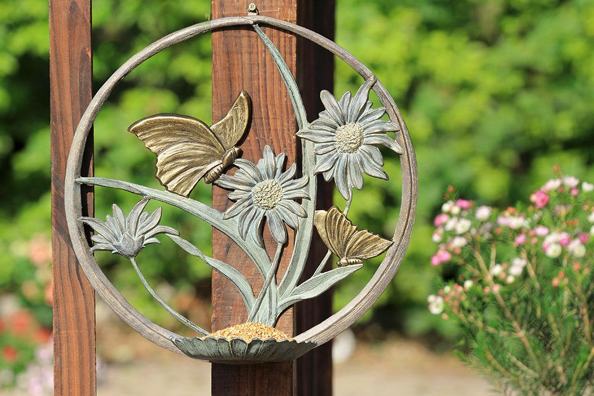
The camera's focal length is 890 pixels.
How long is the shell-shaped feeder tray @ column 242, row 349, measured along its longest visible side? -> 111mm.
What's the actual width across the wall birdfeeder @ column 252, row 201? -> 300mm.
Determine the physical width of the round metal ring @ column 314, row 331. -> 303mm.
From where this photo was taken, how far away is the shell-shaped feeder tray @ column 242, row 349? -> 708mm.
